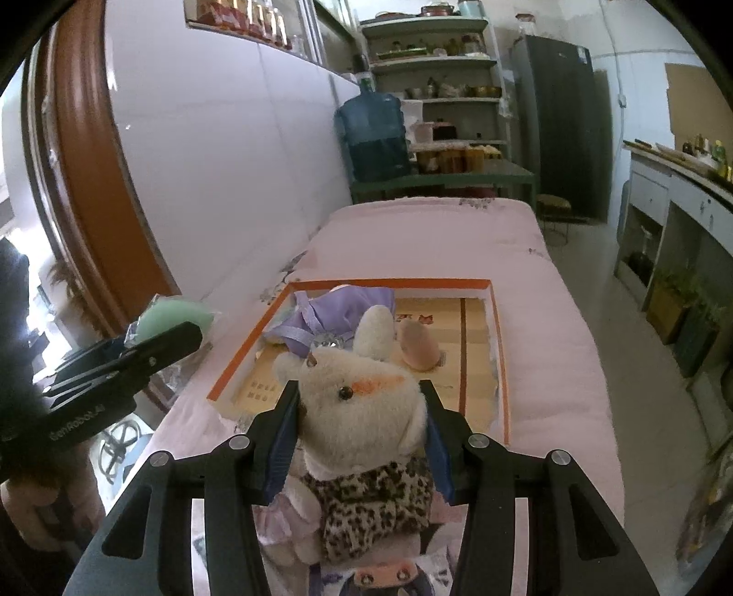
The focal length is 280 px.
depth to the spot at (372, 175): 112.8 centimeters
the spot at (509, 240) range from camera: 48.7 centimeters
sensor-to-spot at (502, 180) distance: 95.1 centimeters
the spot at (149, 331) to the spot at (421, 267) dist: 40.0 centimeters
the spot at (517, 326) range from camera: 31.3 centimeters
